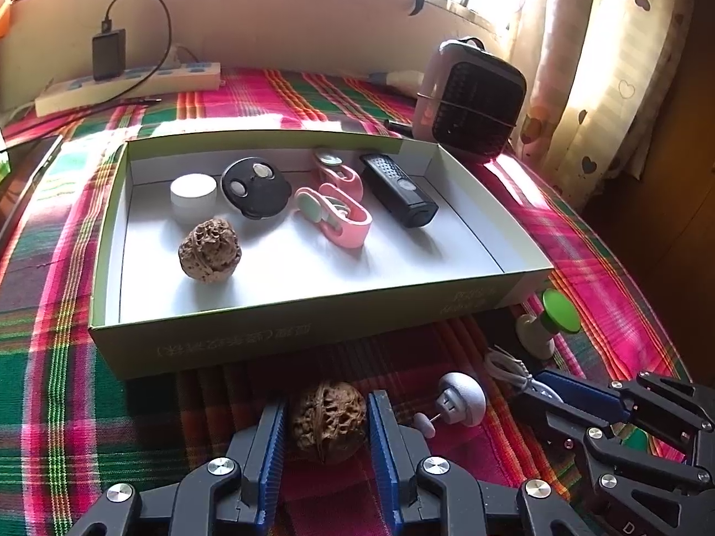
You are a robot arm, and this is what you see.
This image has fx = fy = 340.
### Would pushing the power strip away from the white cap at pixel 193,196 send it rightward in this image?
no

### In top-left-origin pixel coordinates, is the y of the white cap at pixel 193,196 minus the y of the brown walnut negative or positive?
negative

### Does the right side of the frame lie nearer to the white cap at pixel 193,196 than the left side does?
no

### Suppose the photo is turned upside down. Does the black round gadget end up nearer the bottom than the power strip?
no

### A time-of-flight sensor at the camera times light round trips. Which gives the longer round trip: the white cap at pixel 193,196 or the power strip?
the power strip

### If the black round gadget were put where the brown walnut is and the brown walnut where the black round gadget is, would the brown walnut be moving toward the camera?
no

